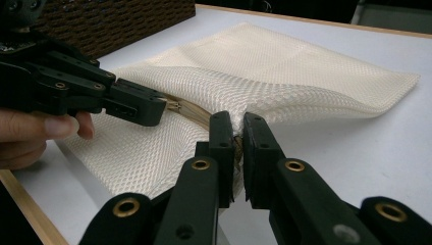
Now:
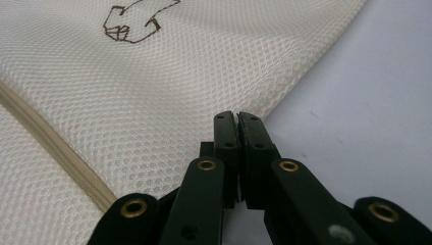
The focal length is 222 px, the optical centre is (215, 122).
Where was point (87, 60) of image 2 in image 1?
hidden
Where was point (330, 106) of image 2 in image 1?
[396, 174]
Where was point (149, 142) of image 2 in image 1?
hidden
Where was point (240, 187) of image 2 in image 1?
on the gripper
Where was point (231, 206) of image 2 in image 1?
on the gripper
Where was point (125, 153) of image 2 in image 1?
hidden
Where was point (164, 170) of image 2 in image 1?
hidden
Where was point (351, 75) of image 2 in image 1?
[410, 154]
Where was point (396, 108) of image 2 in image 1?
out of view
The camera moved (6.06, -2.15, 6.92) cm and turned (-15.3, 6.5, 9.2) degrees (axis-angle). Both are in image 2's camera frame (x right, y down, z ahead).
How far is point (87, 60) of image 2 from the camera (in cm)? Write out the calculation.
Match in image 1: hidden, so can't triangulate
Estimated depth ~ 14.9 cm
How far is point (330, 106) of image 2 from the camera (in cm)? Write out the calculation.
Match in image 1: (396, 174)
Lens distortion: small
Without the rotation = (396, 174) rotated by (15.3, -6.5, -9.2) degrees = (357, 87)
Parallax in x = 357 - 330 = 27 px
Pixels from centre = 357 - 215 = 142 px
Depth = (focal length * move right - pixels from centre * move ahead) / parallax = (222 * 6.06 - 142 * 6.92) / 27 = (1345.32 - 982.64) / 27 = 362.68 / 27 = 13.4 cm
